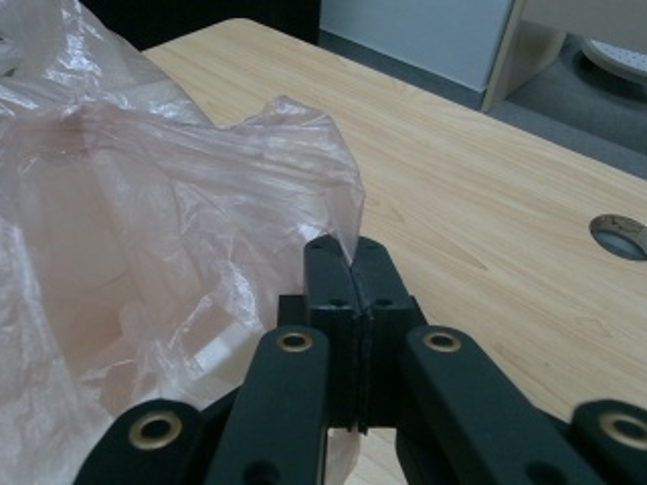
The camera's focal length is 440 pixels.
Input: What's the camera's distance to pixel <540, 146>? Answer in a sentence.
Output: The scene depth at pixel <540, 146> is 42.9 cm.
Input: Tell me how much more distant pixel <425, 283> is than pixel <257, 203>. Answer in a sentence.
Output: The distance from the camera to pixel <425, 283> exceeds that to pixel <257, 203> by 15.7 cm.
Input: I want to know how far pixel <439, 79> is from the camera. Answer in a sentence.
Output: The estimated depth of pixel <439, 79> from the camera is 166.3 cm.
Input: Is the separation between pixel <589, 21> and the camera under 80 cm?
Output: no
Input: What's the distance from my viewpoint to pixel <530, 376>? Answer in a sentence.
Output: Relative to the camera, pixel <530, 376> sits at a depth of 26.6 cm.
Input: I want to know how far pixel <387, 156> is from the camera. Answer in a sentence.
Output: From the lens, pixel <387, 156> is about 41.0 cm away.
